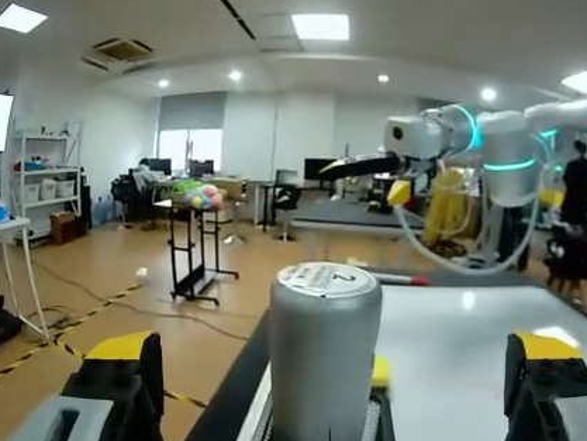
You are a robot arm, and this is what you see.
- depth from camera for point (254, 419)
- 25 centimeters
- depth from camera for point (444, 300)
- 54 centimeters
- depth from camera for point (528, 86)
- 304 centimeters
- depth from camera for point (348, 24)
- 264 centimeters
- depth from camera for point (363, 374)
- 11 centimeters
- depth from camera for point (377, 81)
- 415 centimeters
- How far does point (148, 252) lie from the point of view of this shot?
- 325 centimeters
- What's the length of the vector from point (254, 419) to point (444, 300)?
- 45 centimeters
